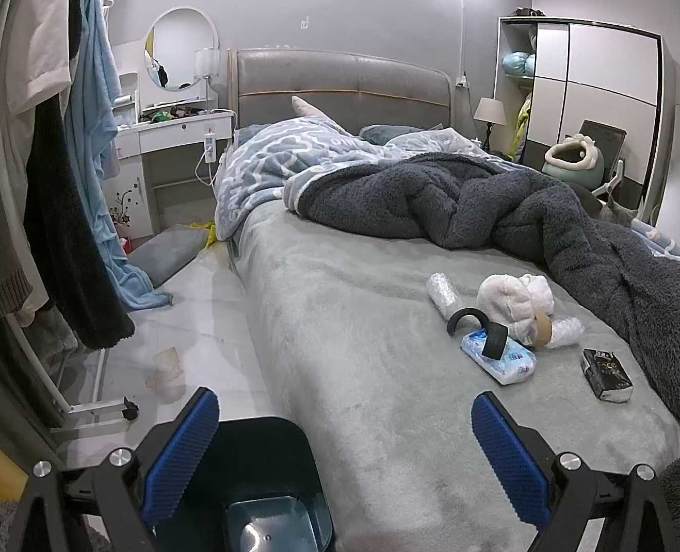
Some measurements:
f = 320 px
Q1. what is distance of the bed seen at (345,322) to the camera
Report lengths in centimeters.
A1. The camera is 36.9 centimeters from the bed seen at (345,322).

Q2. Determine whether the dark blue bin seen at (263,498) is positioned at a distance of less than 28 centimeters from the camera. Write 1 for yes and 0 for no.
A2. 0

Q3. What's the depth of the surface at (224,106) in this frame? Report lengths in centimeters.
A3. Roughly 151.9 centimeters from the viewpoint.

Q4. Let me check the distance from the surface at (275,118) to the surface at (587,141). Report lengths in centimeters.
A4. Somewhere around 187.4 centimeters.

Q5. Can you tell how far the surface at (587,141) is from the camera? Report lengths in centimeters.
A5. 137.4 centimeters.

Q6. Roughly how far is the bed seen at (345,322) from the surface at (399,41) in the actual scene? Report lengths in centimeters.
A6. Just about 226.2 centimeters.

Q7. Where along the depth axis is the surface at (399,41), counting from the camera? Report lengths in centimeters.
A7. Its depth is about 176.6 centimeters.

